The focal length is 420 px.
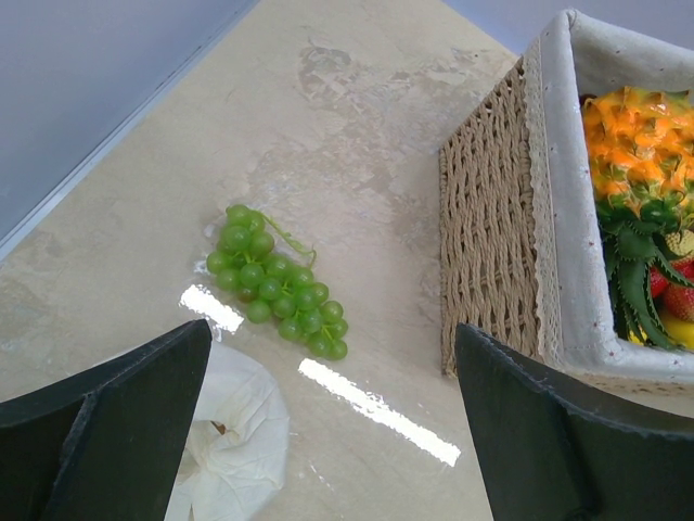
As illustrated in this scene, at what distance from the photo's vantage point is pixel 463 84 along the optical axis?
49.8cm

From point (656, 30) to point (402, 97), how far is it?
0.29 metres

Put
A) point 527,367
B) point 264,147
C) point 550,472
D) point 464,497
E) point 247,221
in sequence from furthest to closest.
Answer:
point 264,147
point 464,497
point 247,221
point 527,367
point 550,472

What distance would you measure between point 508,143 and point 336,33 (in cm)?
25.1

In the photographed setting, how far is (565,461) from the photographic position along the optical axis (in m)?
0.07

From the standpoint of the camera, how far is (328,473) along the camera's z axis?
33.7cm

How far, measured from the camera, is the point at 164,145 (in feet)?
1.23

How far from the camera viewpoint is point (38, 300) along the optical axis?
0.32 meters

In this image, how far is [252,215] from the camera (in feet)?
1.10

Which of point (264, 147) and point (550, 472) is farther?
point (264, 147)

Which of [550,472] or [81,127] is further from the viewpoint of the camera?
[81,127]

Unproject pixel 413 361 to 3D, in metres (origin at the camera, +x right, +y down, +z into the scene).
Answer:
(0.054, 0.089, 0.383)

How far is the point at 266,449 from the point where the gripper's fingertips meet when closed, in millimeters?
116

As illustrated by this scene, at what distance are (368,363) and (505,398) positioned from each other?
0.28 m

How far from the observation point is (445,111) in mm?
478

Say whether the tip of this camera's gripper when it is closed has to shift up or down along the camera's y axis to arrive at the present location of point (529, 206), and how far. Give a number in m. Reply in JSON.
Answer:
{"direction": "up", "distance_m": 0.065}

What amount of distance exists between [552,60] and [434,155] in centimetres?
17.3

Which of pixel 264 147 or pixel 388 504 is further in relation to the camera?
pixel 264 147

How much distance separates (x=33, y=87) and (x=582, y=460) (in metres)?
0.39

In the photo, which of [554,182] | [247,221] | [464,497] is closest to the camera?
[554,182]

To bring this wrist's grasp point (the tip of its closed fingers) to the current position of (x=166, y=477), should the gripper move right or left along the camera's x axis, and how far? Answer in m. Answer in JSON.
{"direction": "left", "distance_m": 0.043}

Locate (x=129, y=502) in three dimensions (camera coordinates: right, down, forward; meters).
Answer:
(-0.051, 0.054, 0.095)

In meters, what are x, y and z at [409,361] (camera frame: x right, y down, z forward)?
(0.050, 0.089, 0.382)

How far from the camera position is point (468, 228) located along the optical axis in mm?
374

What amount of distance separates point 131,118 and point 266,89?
0.13 metres

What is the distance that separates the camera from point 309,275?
348mm

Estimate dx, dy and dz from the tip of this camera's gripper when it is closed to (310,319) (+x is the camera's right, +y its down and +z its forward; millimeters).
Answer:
(-26, 20, 187)
